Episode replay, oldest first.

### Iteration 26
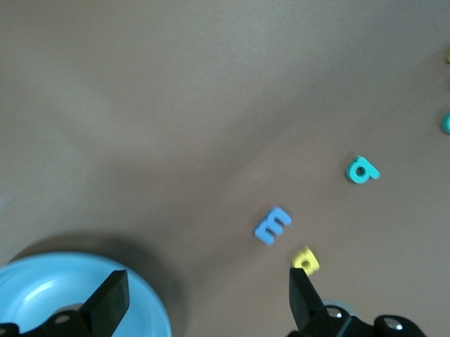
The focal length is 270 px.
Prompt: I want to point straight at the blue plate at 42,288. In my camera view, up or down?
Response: In the picture, down.


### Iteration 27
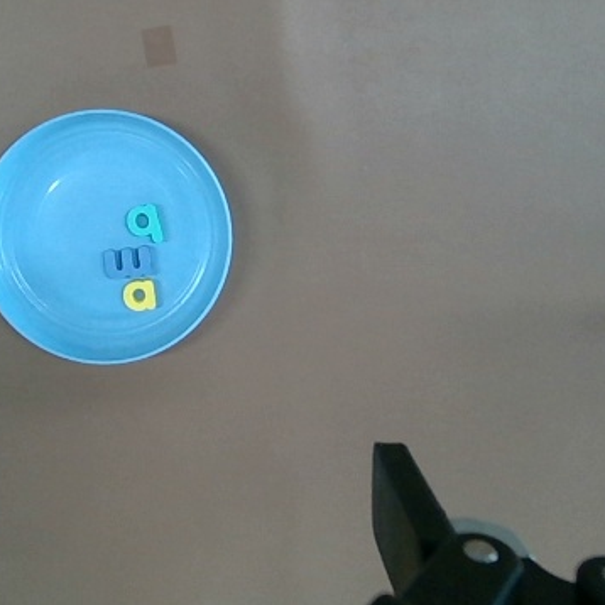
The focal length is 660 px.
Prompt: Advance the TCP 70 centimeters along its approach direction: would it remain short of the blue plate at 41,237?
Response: No.

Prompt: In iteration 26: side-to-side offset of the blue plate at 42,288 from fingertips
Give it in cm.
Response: Maybe 17.0 centimeters left.


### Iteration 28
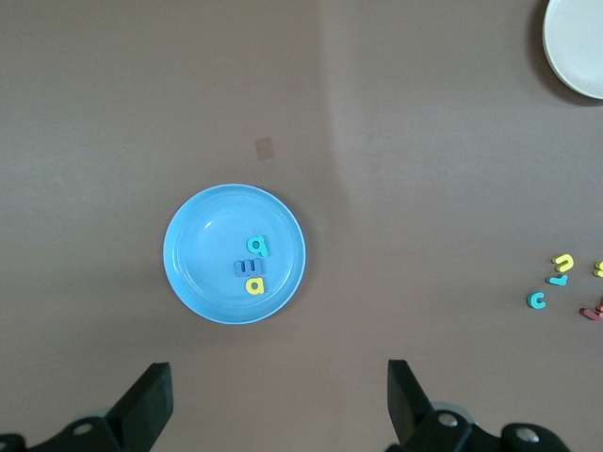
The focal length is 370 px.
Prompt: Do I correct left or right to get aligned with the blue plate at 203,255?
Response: Confirmed: left.

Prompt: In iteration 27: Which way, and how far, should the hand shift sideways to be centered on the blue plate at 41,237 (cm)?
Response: Best guess: 13.5 centimeters left.

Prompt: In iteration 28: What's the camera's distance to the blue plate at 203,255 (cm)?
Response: Estimated at 52.8 centimeters.

